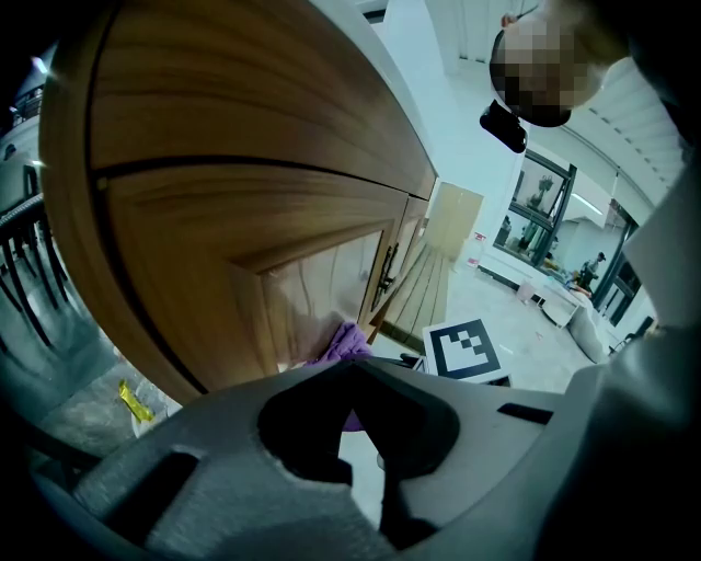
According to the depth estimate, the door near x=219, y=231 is five centimetres from the camera.
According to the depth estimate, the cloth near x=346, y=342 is twenty-two centimetres from the camera.
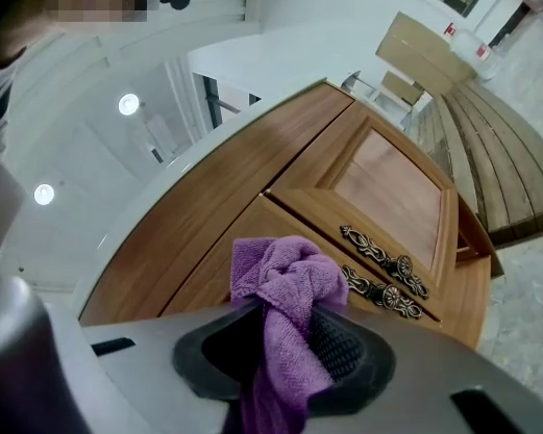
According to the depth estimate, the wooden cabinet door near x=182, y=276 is twelve centimetres from the camera.
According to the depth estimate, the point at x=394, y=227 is sixteen centimetres from the camera.
